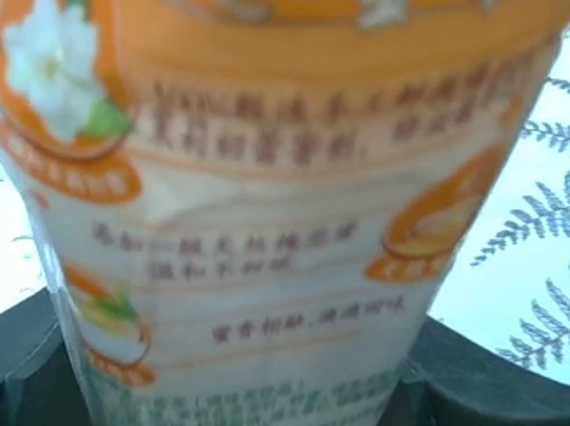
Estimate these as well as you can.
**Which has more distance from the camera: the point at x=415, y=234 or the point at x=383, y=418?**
the point at x=383, y=418

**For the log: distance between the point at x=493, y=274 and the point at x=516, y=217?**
roughly 0.020 m

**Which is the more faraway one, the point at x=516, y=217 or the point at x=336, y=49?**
the point at x=516, y=217

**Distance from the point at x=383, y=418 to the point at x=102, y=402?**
roughly 0.036 m

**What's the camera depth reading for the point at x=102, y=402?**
roughly 0.087 m

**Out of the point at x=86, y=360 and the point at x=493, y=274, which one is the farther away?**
the point at x=493, y=274

